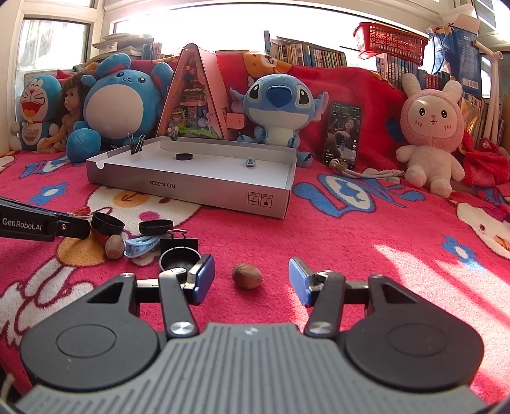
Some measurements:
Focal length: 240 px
### In terms of distance to the camera, which is greater: the black binder clip at (135, 144) or the brown nut at (247, 276)? Answer in a sentence.
For the black binder clip at (135, 144) versus the brown nut at (247, 276), the deeper object is the black binder clip.

### What's the minimum gripper opening that fits around the brown nut at (247, 276)? Answer in a sentence.
The brown nut at (247, 276) is approximately 2.2 cm in width.

### What's the spatial distance between the black binder clip at (135, 144) and the brown nut at (247, 276)? Answer in a sentence.
The segment joining the black binder clip at (135, 144) and the brown nut at (247, 276) has a length of 36.0 cm.

